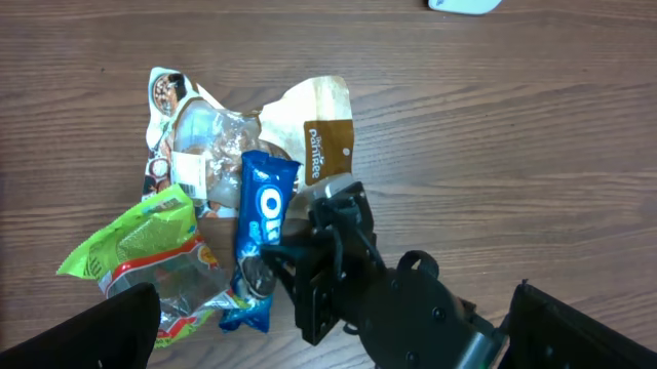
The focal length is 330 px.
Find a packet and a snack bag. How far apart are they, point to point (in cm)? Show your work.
Packet: pixel (268, 170), depth ≈ 32.6 cm
Snack bag: pixel (149, 249), depth ≈ 31.0 cm
Offset in the image plane ≈ 13.2 cm
Depth offset = 32.6 - 31.0 = 1.6 cm
Distance = √(offset in the image plane² + depth offset²) = √(13.2² + 1.6²) = 13.3 cm
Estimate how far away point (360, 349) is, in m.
0.39
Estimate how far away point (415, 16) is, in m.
0.42
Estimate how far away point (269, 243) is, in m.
0.33
